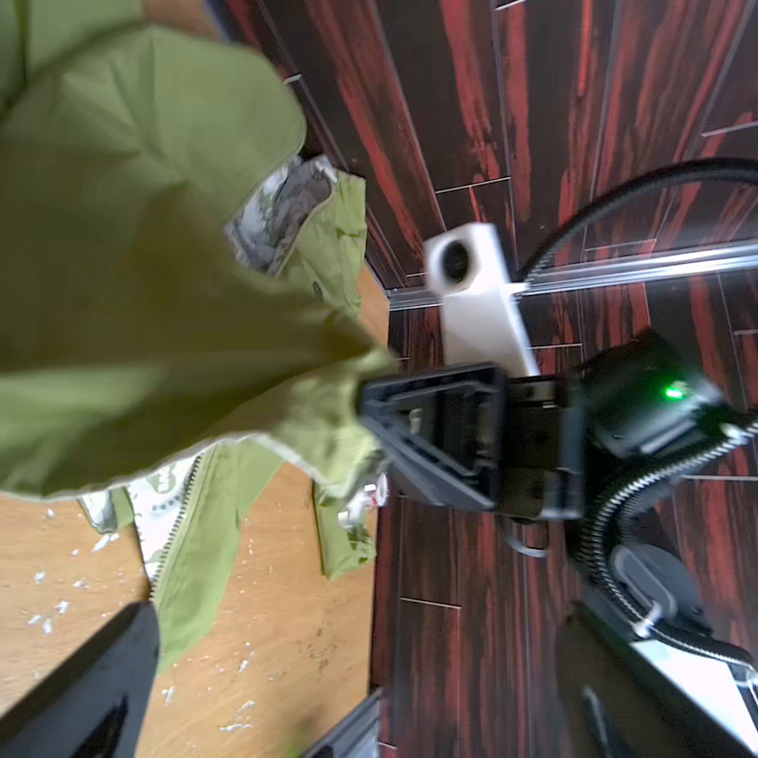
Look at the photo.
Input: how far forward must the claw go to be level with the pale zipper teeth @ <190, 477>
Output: The gripper's remaining advance to be level with the pale zipper teeth @ <190, 477> is 21.6 centimeters.
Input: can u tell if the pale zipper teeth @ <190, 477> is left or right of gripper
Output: Relative to my fingers, the pale zipper teeth @ <190, 477> is on my left.
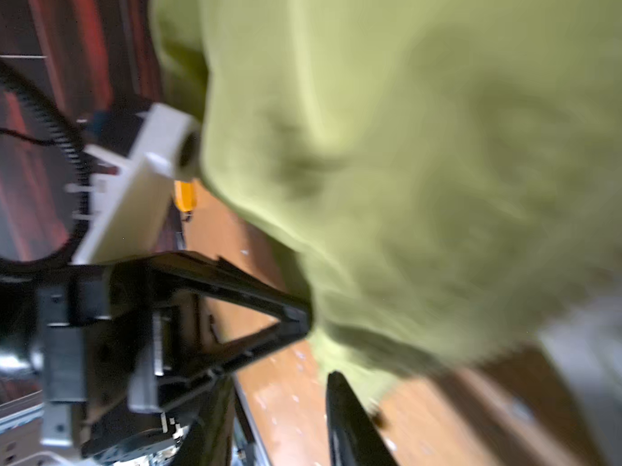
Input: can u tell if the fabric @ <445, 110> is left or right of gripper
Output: Relative to my fingers, the fabric is on my right.
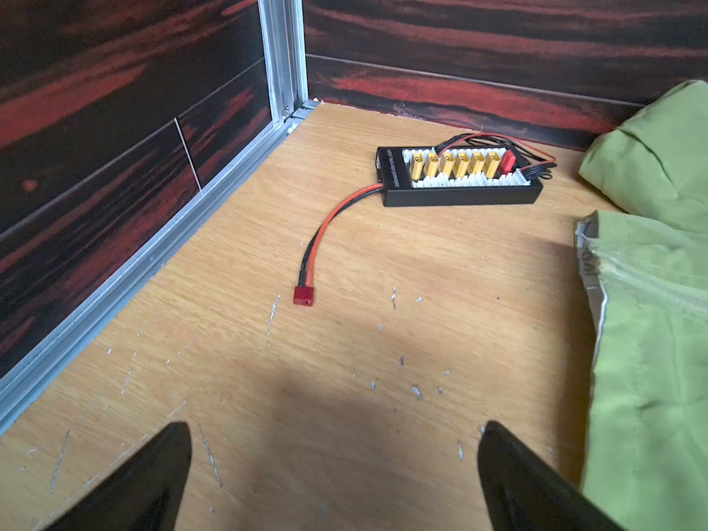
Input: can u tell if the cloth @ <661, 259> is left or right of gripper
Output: Relative to my fingers, the cloth is on my right.
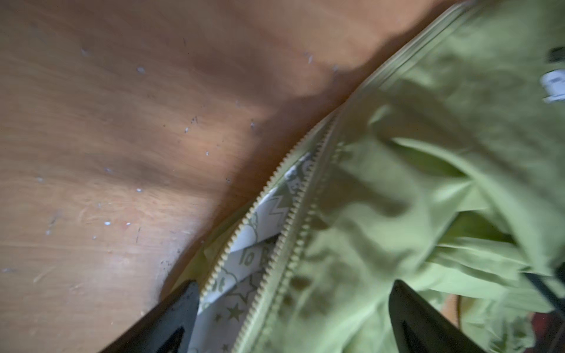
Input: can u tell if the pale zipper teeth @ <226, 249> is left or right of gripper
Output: Relative to my fingers, the pale zipper teeth @ <226, 249> is on my left.
